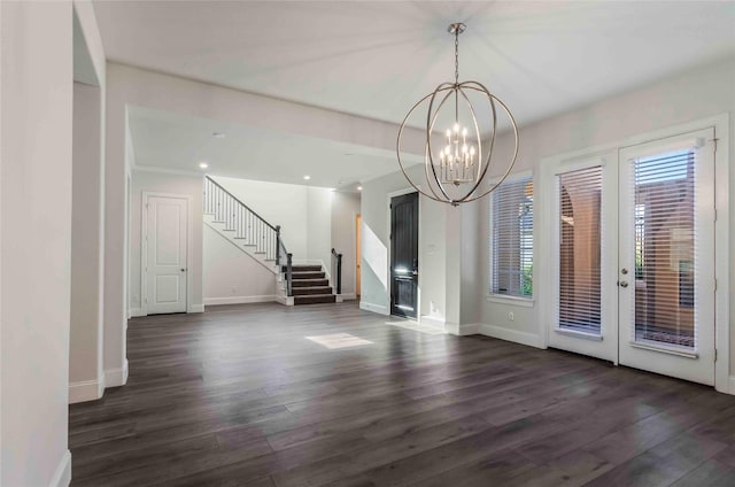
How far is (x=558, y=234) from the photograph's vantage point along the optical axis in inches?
190

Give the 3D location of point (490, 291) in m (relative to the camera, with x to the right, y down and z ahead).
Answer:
(1.82, 0.70, 5.71)

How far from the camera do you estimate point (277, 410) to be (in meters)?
2.98

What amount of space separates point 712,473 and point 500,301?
3.44 metres

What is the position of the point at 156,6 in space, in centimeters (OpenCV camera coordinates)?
(-147, -165, 269)

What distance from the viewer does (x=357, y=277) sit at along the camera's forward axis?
415 inches

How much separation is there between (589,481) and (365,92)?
3.74m

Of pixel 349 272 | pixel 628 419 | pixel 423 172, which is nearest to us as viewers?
pixel 628 419

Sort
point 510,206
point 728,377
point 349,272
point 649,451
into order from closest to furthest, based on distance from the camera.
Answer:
point 649,451, point 728,377, point 510,206, point 349,272

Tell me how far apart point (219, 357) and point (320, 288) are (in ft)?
17.2

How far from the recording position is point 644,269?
3.95m

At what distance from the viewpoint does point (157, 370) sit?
398 cm

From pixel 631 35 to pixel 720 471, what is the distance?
9.90 ft

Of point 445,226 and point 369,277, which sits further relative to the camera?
point 369,277

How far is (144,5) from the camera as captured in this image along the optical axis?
106 inches

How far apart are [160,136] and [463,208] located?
445 cm

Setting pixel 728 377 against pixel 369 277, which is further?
pixel 369 277

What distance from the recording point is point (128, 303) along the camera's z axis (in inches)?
273

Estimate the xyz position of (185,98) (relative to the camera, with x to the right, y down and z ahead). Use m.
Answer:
(-1.81, -1.44, 3.83)

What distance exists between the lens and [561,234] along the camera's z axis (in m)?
4.80

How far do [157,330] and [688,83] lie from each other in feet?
24.0

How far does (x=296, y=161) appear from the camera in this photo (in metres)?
6.84

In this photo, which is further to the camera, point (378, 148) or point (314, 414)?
point (378, 148)
